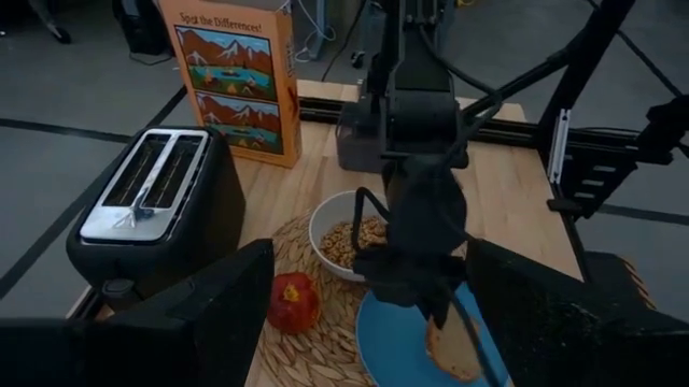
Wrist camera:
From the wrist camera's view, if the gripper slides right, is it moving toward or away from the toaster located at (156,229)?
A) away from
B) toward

A)

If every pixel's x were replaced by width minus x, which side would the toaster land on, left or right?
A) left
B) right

B)

